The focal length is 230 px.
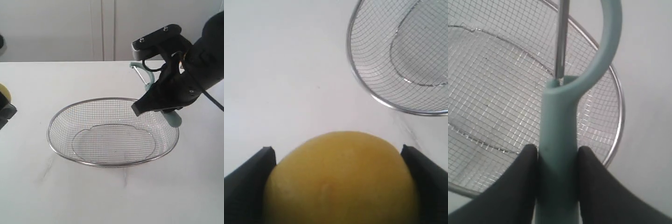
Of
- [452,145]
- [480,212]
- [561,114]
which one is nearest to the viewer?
[480,212]

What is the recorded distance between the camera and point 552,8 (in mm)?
249

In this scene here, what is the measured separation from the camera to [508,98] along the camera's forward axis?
0.938 ft

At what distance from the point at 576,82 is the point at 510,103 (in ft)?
0.64

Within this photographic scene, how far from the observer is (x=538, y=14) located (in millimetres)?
266

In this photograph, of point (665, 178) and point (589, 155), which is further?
point (665, 178)

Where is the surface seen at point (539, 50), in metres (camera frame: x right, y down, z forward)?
(-0.027, -0.079, 0.295)

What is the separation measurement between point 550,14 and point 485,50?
9.3cm

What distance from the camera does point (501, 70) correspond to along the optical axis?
0.949ft

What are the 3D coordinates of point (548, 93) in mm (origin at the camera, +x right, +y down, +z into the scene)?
(-5, -9, 105)

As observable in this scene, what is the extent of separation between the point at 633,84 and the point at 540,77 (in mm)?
127

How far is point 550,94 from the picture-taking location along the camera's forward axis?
0.342ft

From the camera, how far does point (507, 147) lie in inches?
10.89

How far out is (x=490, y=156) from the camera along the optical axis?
27.1 cm

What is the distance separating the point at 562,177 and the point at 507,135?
189mm

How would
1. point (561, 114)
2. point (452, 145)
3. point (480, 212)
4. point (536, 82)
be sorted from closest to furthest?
point (480, 212) → point (561, 114) → point (452, 145) → point (536, 82)

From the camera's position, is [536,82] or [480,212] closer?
[480,212]

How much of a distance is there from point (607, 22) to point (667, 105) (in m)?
0.25

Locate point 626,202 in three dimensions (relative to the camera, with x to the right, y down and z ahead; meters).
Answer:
(0.020, 0.027, 0.071)

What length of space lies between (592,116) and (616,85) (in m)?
0.06

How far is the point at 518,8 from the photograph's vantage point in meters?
0.27

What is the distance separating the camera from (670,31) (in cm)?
33.5

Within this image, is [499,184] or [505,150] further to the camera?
[505,150]
